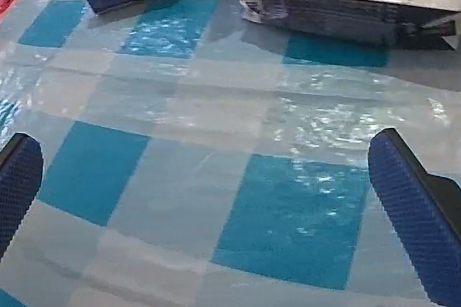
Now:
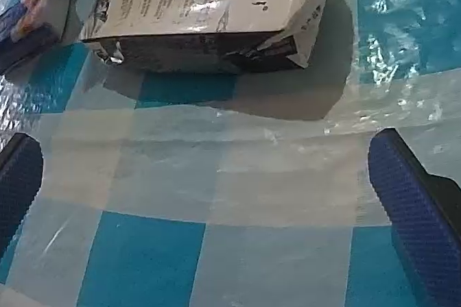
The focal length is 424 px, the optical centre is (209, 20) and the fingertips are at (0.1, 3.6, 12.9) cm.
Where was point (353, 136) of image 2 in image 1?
out of view
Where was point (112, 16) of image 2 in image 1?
out of view
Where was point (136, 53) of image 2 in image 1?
[300, 12]
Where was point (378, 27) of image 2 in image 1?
out of view
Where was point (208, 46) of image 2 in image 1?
[387, 15]
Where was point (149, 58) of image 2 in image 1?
[313, 19]
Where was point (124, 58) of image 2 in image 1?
[287, 14]
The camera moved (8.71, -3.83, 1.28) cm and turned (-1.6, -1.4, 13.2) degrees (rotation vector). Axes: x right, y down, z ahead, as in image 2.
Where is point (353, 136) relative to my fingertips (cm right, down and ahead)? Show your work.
Same point in image 1: out of view, so can't triangulate
Estimated depth: about 14.5 cm
Right of the camera: about 5.3 cm
Down from the camera: about 4.3 cm
Offset = (right, down, depth) - fingertips = (5.3, 4.3, 14.5) - (0.1, 3.6, 12.9) = (5.2, 0.7, 1.6) cm
Between the fingers? no
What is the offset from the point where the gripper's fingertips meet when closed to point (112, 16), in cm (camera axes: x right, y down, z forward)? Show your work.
Same point in image 1: out of view, so can't triangulate
Estimated depth: about 22.2 cm
Right of the camera = (x - centre x) * depth / focal length = (112 - 209) * 22.2 / 424 = -5.1 cm
Down from the camera = (y - centre y) * depth / focal length = (16 - 20) * 22.2 / 424 = -0.2 cm
Offset = (right, down, depth) - fingertips = (-5.1, -0.2, 22.2) - (0.1, 3.6, 12.9) = (-5.2, -3.8, 9.3) cm
Between the fingers? no
